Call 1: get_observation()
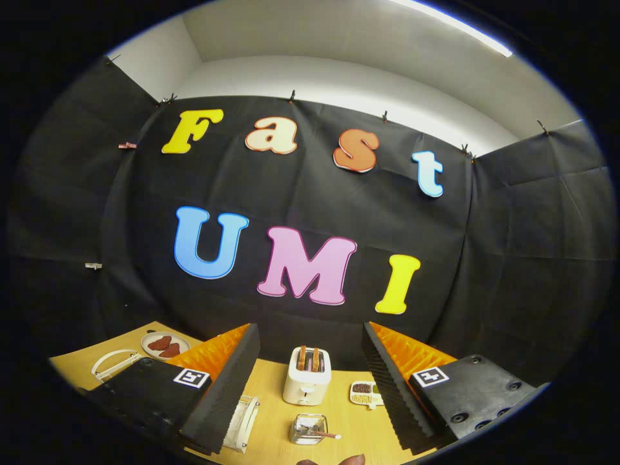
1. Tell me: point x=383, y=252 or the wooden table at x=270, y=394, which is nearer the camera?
The wooden table at x=270, y=394.
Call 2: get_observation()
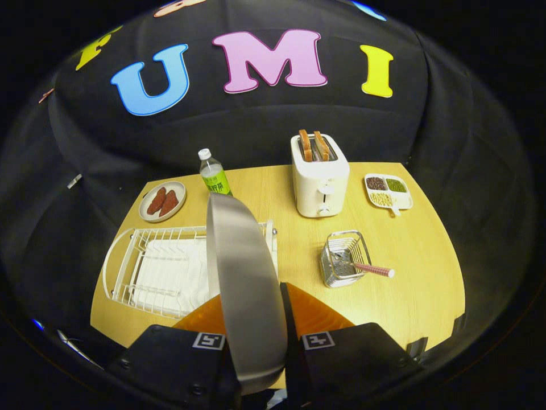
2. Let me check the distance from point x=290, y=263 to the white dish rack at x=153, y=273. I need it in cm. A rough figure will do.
36 cm.
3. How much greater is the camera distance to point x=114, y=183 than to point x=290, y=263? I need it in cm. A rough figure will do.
29 cm.
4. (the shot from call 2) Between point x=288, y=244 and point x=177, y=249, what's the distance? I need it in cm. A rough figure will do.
29 cm.
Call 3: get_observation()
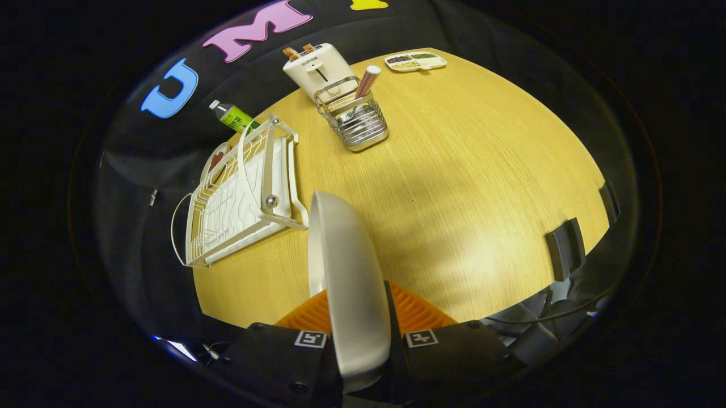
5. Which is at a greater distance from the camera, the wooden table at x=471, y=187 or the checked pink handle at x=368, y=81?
The wooden table.
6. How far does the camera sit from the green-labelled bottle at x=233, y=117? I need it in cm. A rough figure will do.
33 cm.
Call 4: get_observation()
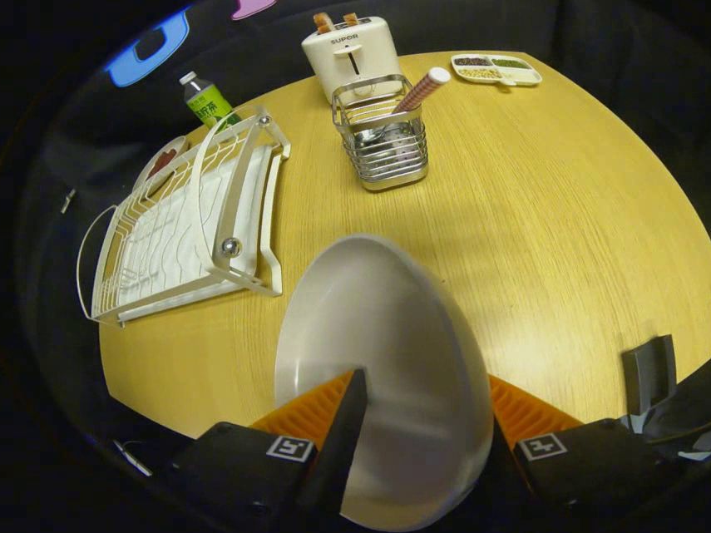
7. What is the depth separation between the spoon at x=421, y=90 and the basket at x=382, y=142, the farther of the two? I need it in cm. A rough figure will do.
7 cm.
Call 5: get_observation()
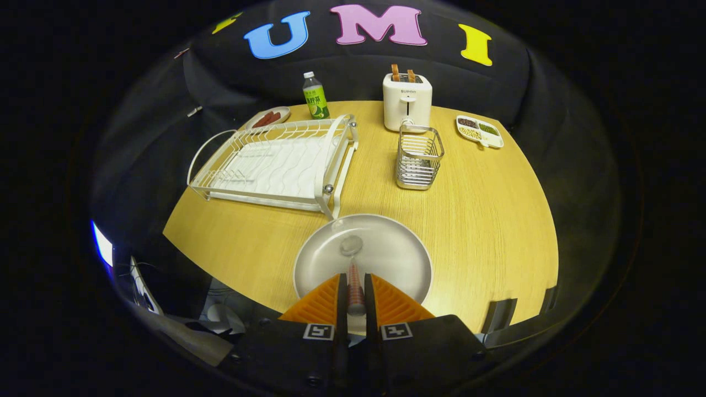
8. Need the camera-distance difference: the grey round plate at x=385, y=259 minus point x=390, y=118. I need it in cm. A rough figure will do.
-15 cm.
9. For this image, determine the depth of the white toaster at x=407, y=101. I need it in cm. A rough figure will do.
33 cm.
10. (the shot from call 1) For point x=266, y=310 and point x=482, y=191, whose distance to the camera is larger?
Point x=482, y=191.
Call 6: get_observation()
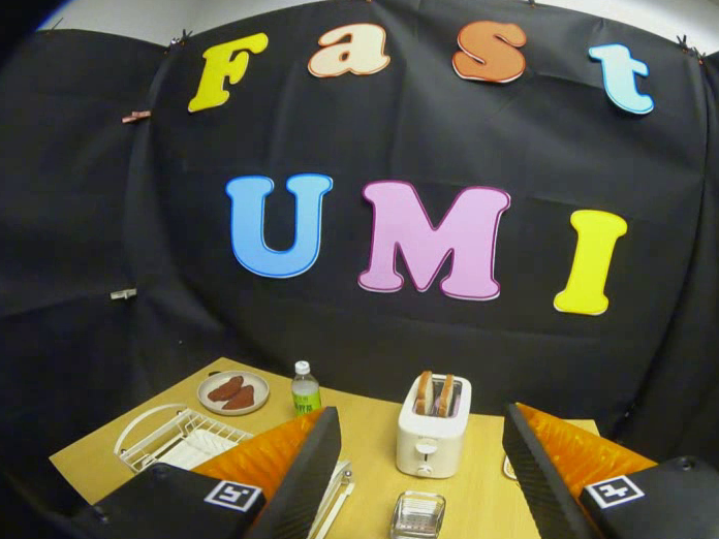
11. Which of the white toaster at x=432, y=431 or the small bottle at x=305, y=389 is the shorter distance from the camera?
The white toaster.
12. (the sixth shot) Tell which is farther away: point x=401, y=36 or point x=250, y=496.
Point x=401, y=36.
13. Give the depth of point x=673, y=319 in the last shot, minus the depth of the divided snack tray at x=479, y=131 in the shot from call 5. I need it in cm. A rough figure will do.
25 cm.
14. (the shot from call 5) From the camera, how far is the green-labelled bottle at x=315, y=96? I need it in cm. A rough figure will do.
42 cm.
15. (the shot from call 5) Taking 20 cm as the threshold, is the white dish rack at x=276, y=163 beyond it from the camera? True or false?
True.
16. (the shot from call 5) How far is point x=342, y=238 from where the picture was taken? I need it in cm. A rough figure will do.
28 cm.
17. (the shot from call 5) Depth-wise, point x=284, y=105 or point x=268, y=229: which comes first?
Point x=268, y=229.
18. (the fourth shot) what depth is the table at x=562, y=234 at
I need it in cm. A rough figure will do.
19 cm.
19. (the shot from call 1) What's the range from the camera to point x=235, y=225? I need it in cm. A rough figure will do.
79 cm.
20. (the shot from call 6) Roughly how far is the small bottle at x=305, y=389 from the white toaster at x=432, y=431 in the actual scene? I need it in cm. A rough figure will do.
27 cm.
